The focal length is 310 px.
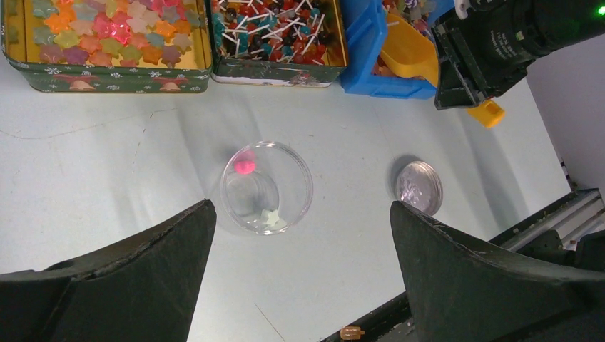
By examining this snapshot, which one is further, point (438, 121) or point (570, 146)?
point (570, 146)

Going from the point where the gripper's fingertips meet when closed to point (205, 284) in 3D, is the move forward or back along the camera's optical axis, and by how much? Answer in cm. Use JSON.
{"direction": "forward", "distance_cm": 17.4}

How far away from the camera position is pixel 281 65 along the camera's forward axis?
0.36 m

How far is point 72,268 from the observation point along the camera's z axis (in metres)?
0.07

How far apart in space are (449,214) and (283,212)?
10.98 inches

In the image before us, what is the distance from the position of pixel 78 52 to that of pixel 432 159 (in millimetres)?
489

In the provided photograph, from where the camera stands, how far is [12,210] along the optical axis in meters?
0.27

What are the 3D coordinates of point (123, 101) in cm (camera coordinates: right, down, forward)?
(-19.6, -7.6, 33.0)

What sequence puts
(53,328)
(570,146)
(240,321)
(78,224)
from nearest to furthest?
(53,328) → (78,224) → (240,321) → (570,146)

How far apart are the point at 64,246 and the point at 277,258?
0.689 feet

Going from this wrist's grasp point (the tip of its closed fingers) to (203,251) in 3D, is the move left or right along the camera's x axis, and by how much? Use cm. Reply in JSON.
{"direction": "left", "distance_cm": 4.1}

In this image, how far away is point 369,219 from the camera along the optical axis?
0.42 meters

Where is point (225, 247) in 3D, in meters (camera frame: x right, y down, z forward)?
(-0.088, 0.084, 0.339)

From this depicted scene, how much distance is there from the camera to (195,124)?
0.35 meters

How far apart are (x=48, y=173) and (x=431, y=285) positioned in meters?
0.35

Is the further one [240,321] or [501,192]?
[501,192]

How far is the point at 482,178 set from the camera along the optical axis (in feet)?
1.75

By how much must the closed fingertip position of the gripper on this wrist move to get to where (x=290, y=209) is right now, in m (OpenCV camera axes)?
(-0.015, 0.029, 0.230)

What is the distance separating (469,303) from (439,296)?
18mm

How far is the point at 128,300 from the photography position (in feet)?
0.25

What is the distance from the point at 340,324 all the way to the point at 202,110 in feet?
1.01

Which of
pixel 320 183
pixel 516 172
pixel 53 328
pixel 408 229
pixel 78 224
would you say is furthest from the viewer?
pixel 516 172

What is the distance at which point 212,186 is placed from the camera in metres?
0.35

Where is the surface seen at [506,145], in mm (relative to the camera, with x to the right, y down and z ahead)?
(384, -50, 581)

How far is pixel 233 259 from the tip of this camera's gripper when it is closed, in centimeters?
22.0

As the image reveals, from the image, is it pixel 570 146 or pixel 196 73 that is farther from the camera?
pixel 570 146

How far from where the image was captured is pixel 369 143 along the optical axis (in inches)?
17.68
